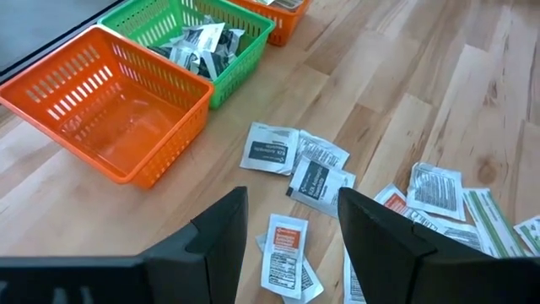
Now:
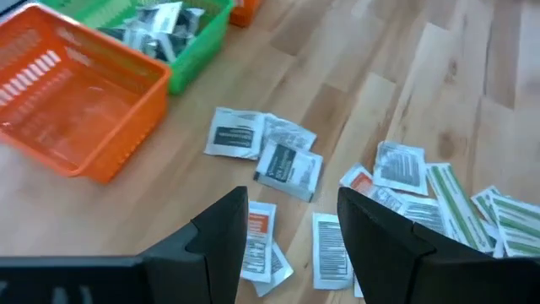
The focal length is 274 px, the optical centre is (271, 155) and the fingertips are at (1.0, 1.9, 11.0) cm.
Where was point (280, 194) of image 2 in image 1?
[312, 211]
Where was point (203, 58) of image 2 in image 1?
[242, 76]
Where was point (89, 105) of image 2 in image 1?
[135, 117]
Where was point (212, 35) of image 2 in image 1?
[252, 55]
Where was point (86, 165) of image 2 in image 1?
[134, 173]
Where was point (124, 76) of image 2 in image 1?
[169, 91]
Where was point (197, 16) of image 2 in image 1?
[237, 36]
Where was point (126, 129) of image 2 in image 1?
[171, 141]
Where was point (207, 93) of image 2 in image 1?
[244, 108]
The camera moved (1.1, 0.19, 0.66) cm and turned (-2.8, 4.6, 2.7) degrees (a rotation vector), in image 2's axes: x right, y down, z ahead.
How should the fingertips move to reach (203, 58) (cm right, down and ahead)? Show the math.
Match in image 1: (242, 76)
Lens distortion: small
Without the rotation = (242, 76) rotated by (2.8, -4.6, -2.7) degrees = (215, 62)
Disparity in x = 215 - 203 = 12 px
Pixels from centre = 215 - 271 = -56 px
Depth = (focal length * move right - pixels from centre * move ahead) / disparity = (274 * 1.1 - (-56) * 0.66) / 12 = (301.4 - (-36.96)) / 12 = 338.36 / 12 = 28.2 cm
Right of the camera = (x - centre x) * depth / focal length = (203 - 271) * 28.2 / 274 = -7.0 cm
Down from the camera = (y - centre y) * depth / focal length = (58 - 155) * 28.2 / 274 = -10.0 cm
From the fingertips = (right, down, depth) - fingertips = (-7.0, -10.0, 28.2) - (1.0, 1.9, 11.0) = (-8.0, -11.9, 17.2) cm
Would closing now pinch that exact spot? no
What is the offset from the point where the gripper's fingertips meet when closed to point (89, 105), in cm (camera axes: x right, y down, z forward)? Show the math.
Match in image 1: (135, 117)
Lens distortion: small, but the point shifts too little to triangulate reliably
Depth by eye ~ 26.8 cm
Right of the camera ~ -18.1 cm
Down from the camera ~ -4.9 cm
From the fingertips = (right, down, depth) - fingertips = (-18.1, -4.9, 26.8) - (1.0, 1.9, 11.0) = (-19.1, -6.8, 15.8) cm
Would closing now pinch that exact spot? no
